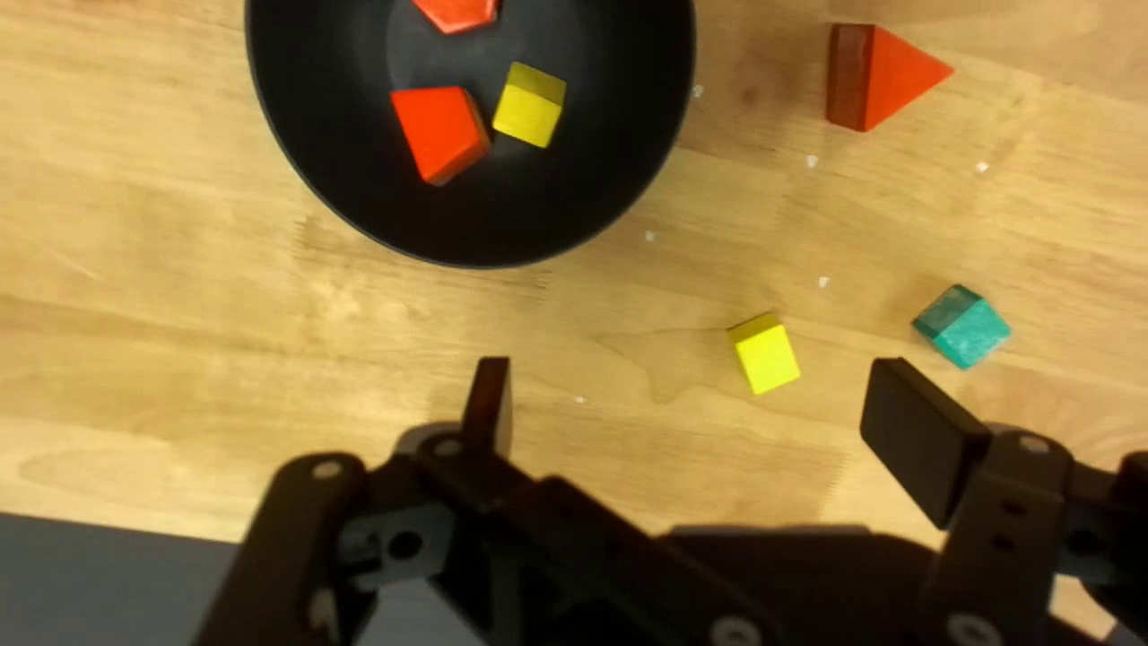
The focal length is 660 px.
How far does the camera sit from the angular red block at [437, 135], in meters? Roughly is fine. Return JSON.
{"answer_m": 0.29}
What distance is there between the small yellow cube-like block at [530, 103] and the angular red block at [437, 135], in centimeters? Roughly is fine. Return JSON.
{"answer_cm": 5}
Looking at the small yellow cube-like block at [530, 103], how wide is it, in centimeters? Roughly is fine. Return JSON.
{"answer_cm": 3}
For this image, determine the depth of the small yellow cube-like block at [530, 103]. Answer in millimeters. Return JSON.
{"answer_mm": 306}
